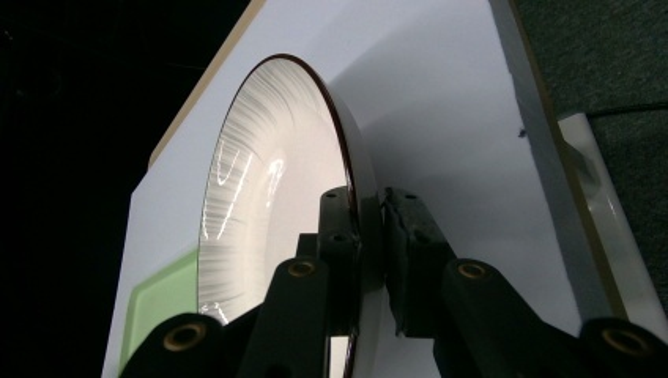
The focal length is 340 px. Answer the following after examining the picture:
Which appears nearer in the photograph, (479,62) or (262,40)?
(479,62)

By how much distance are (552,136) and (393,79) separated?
8.2 cm

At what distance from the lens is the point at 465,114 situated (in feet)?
0.472

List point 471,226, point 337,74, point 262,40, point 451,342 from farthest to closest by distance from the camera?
point 262,40, point 337,74, point 471,226, point 451,342

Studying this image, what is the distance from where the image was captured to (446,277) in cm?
6.6

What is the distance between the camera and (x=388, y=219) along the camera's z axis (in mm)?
90

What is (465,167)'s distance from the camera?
14.0 centimetres

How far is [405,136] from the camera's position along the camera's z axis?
0.551 ft

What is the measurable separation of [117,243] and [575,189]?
124.7cm

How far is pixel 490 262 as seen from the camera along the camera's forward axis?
12.5 centimetres

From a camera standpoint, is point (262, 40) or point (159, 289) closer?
point (262, 40)

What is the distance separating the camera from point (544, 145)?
128mm

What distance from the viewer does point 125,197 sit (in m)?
1.119

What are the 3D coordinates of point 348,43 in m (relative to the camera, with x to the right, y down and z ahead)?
(0.010, -0.093, 0.218)

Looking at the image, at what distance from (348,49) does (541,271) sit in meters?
0.167

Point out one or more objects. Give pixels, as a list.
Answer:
- plate (260, 196)

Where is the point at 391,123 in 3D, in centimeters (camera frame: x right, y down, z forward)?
(3.0, -3.4, 17.7)

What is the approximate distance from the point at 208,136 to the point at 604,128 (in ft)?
2.064
